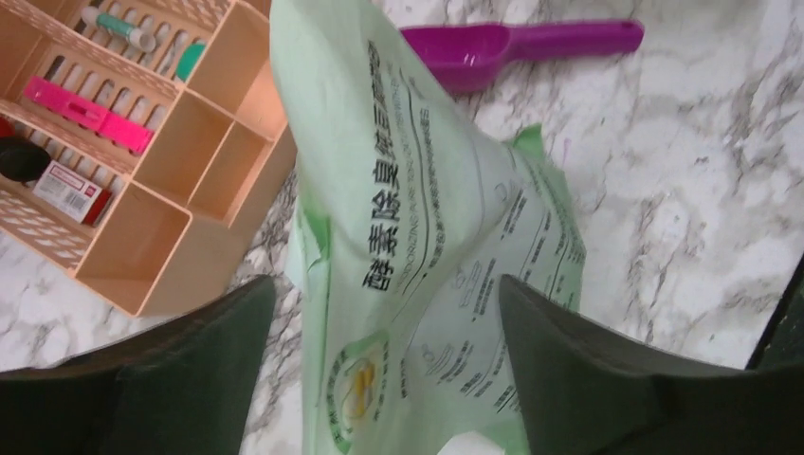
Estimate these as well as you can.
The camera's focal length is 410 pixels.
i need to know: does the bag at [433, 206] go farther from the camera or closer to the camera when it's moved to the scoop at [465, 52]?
Farther
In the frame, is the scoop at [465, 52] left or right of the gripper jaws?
Right
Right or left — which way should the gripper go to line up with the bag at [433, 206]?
Right
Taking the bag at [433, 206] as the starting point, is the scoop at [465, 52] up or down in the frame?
Up
